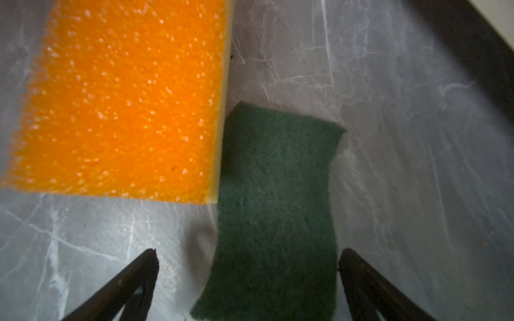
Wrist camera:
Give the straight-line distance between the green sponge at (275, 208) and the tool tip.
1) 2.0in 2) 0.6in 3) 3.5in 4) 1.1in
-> 4
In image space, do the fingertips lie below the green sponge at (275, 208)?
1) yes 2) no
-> 1
